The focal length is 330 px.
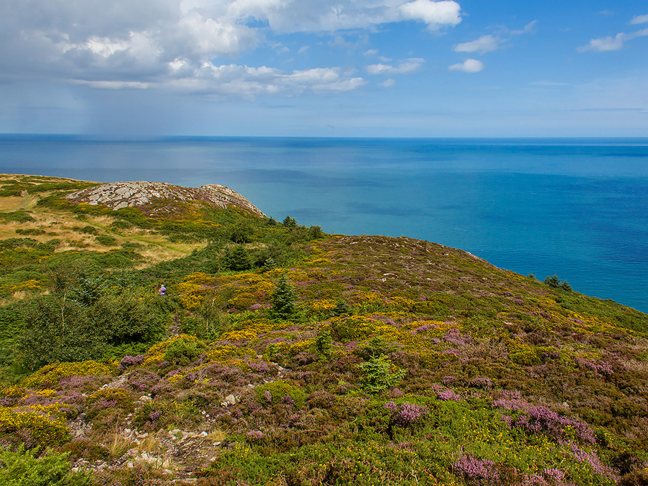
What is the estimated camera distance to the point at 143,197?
58219 millimetres

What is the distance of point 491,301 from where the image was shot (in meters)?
27.1

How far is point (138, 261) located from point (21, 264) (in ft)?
32.0

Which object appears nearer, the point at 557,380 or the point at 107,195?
the point at 557,380

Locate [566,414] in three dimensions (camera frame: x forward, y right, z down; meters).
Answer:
(10.05, 7.37, 5.23)

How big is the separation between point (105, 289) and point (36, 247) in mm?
24587

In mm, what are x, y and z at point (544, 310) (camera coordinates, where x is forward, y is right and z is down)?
(26312, 17571, 5370)

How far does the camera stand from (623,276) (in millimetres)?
64250

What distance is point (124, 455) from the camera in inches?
340

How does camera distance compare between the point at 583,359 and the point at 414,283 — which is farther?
the point at 414,283

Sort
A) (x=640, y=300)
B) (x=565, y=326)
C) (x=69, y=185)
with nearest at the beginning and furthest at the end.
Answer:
(x=565, y=326) < (x=640, y=300) < (x=69, y=185)

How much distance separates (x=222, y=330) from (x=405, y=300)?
13407 millimetres

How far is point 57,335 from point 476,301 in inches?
1054

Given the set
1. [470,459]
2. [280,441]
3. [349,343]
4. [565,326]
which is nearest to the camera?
[470,459]

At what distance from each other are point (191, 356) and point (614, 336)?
2276cm

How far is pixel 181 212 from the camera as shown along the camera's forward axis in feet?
189

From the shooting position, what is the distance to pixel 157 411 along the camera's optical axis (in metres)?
10.3

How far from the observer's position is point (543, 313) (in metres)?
25.0

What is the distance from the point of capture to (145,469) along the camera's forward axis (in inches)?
314

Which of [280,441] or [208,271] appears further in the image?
[208,271]

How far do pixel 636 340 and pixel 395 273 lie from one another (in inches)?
697

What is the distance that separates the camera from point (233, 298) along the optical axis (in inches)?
955

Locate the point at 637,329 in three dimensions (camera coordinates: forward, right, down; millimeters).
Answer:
(26984, 25621, 7058)
